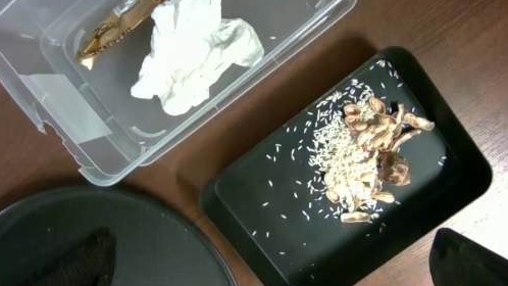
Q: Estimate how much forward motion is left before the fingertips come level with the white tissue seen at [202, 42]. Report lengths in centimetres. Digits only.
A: 26.4
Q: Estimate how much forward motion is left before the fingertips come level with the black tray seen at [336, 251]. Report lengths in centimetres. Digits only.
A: 22.1
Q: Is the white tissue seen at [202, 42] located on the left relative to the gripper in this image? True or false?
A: True.
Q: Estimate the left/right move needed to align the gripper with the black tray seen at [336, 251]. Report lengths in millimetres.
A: 76 to the right
